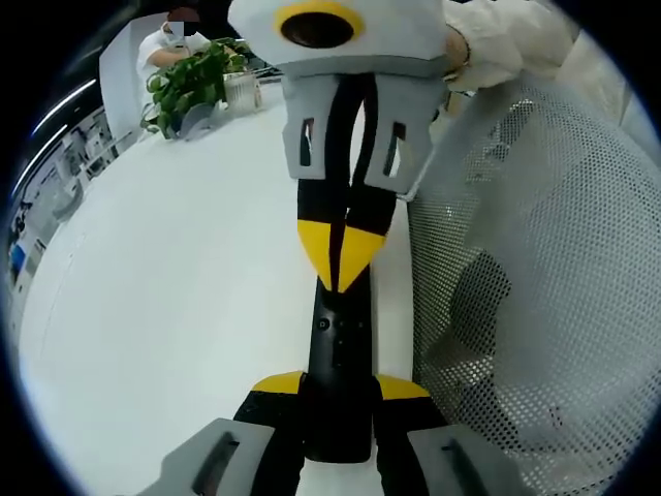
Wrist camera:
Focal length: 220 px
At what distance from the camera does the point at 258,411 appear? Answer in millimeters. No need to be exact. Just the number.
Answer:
62
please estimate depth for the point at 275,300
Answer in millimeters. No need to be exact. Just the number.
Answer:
155
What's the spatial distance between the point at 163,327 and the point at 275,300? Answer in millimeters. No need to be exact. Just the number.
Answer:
105
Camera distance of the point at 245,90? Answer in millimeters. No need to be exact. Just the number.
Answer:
394
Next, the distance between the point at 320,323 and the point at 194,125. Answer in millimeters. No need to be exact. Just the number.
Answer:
555
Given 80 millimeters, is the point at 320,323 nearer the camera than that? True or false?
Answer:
false
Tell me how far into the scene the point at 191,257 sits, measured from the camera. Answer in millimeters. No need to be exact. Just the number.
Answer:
173
